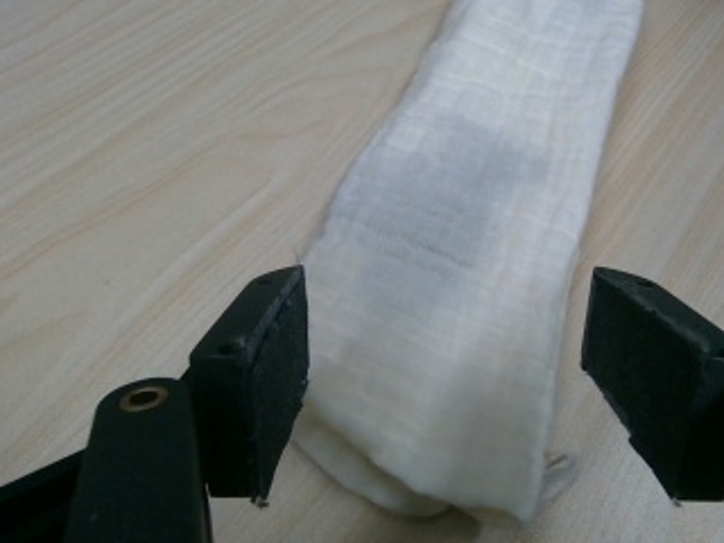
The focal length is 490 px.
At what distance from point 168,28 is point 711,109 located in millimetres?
229

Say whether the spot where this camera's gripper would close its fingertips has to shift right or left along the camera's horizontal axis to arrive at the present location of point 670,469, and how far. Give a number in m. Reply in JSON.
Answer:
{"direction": "right", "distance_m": 0.027}

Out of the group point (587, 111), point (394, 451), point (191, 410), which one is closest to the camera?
point (191, 410)

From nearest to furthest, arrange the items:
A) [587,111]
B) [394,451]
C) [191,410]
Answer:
[191,410]
[394,451]
[587,111]

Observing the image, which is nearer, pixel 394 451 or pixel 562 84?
pixel 394 451

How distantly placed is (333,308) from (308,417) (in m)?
0.033

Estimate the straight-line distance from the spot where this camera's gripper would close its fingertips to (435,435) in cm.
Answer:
4.2

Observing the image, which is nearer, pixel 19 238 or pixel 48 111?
pixel 19 238

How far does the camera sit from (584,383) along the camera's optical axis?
0.136m

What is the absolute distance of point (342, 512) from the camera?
0.411 ft

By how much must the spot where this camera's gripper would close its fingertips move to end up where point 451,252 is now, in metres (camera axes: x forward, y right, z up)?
(0.047, 0.010, 0.014)

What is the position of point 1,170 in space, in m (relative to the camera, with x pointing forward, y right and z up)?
(0.184, -0.127, 0.036)

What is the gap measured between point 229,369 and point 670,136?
0.185m

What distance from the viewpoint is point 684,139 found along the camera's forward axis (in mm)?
176

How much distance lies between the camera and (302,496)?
0.128 m

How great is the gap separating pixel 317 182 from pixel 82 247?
3.12 inches

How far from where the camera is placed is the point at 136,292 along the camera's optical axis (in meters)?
0.158

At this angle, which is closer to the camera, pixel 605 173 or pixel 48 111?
pixel 605 173

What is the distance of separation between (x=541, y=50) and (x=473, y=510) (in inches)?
7.14

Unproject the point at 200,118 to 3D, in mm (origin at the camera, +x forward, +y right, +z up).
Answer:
(192, -61, 58)

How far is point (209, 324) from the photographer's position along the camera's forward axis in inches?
5.97

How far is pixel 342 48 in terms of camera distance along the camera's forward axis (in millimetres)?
209

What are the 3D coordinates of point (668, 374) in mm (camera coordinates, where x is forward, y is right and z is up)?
(71, 47, -16)

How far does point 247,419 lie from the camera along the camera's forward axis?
7.0 centimetres

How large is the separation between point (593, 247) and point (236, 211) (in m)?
0.121

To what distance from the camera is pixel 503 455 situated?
0.128 meters

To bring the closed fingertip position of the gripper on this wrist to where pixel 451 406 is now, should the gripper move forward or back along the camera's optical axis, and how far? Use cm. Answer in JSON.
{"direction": "forward", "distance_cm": 2.4}
